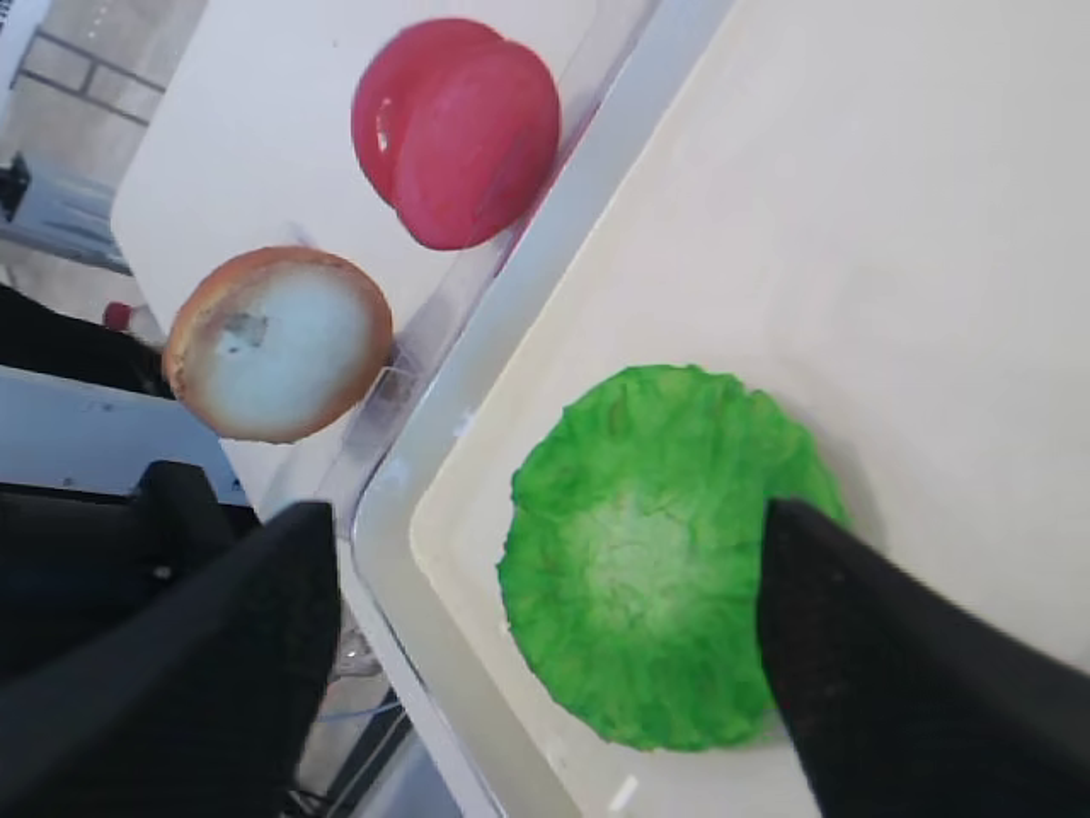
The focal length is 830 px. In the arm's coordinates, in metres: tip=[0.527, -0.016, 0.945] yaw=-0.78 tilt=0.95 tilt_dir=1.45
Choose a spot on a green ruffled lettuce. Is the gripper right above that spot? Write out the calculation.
Green ruffled lettuce: pixel (631, 566)
Spot straight below the gripper: (904, 604)
Error right in the picture ≈ -0.080 m
Error up in the picture ≈ 0.014 m
Picture right, in the arm's axes = (cos(yaw), sin(yaw)) = (cos(-0.78), sin(-0.78)) = (0.711, -0.703)
Picture up, in the arm's axes = (-sin(yaw), cos(yaw)) = (0.703, 0.711)
Move = error right × picture right + error up × picture up = -0.080 × (0.711, -0.703) + 0.014 × (0.703, 0.711) = (-0.047, 0.066) m
Target = tip + move = (0.527, -0.016) + (-0.047, 0.066) = (0.480, 0.050) m
Distance to move = √((-0.047)² + 0.066²) = 0.081 m
Lined up (within 0.02 m)? 0.081 ≥ 0.02, so no
